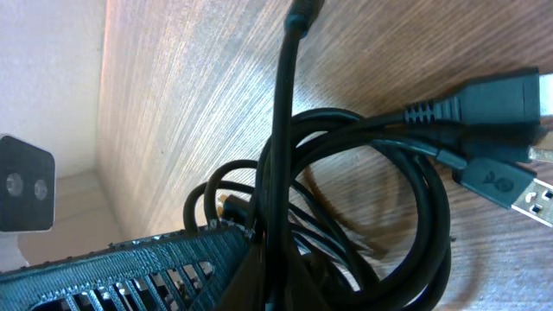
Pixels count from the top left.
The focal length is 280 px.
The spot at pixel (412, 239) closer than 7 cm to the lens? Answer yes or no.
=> No
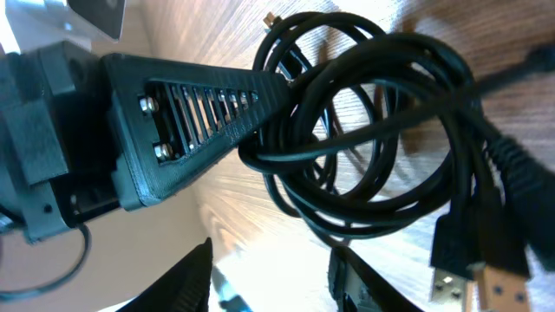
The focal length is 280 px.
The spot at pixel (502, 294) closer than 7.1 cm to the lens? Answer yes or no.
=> No
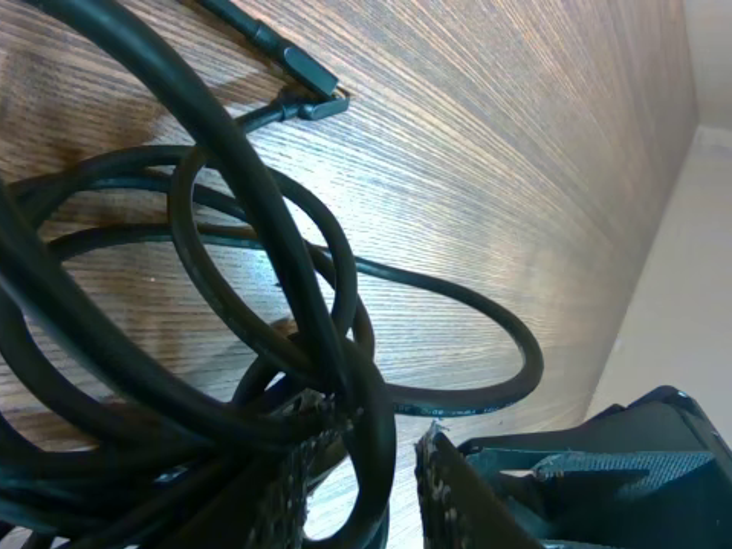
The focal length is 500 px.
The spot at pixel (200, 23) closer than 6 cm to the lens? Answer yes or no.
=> No
